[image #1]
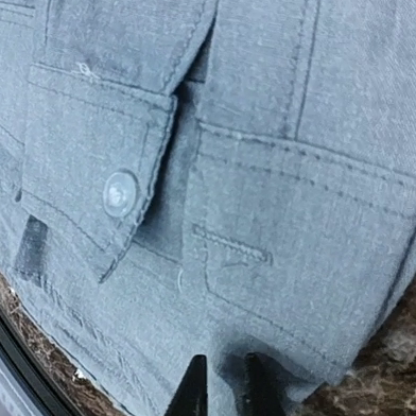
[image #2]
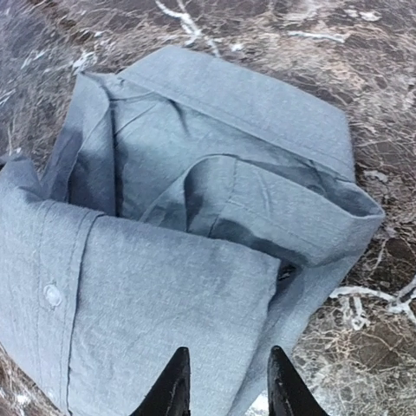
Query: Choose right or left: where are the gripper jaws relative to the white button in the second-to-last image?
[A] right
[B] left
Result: [A] right
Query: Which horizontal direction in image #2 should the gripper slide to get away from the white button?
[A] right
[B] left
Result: [A] right
